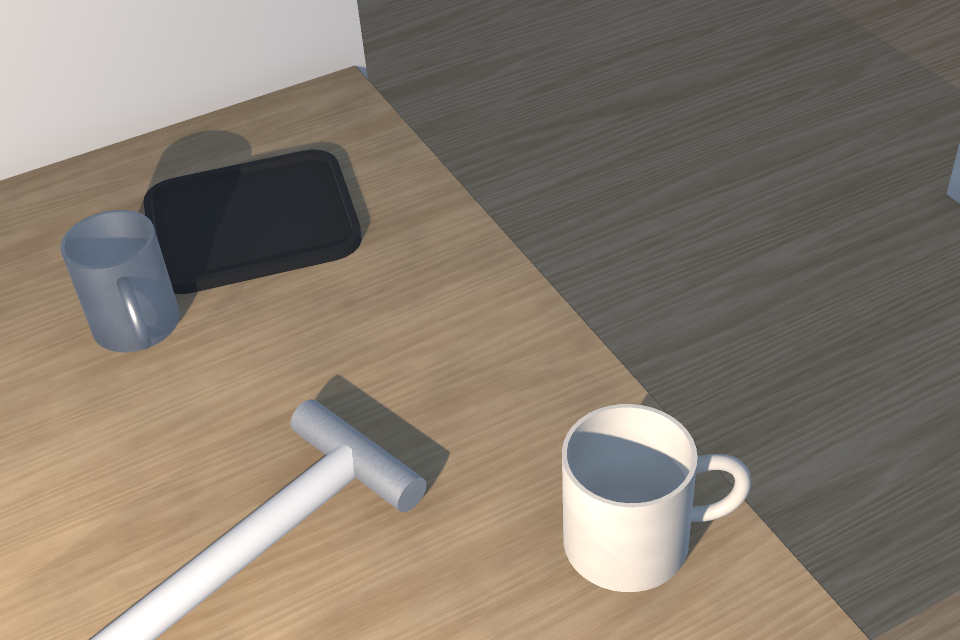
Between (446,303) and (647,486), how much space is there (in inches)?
9.63

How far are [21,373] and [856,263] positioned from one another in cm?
165.0

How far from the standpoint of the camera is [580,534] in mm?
754

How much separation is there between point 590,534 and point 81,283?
1.412 ft

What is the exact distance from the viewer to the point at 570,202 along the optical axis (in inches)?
94.42

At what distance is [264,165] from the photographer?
111.3cm

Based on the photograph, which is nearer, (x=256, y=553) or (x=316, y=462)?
(x=256, y=553)

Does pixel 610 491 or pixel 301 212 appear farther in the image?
pixel 301 212

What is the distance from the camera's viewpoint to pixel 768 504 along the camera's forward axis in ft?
6.043

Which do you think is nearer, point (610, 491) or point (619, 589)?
point (619, 589)

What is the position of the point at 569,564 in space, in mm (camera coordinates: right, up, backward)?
(58, -157, -789)

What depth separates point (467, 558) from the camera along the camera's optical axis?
0.796 meters

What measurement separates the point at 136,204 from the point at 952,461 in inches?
52.60

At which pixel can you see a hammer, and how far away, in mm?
[275, 519], 799 mm

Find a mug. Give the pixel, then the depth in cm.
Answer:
[122,284], 89.8 cm

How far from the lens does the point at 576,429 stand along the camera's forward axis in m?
0.759

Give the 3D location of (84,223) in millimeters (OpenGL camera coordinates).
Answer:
(-303, 74, -940)

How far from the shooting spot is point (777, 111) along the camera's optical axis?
8.471 ft

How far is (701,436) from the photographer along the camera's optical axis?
1.946 meters
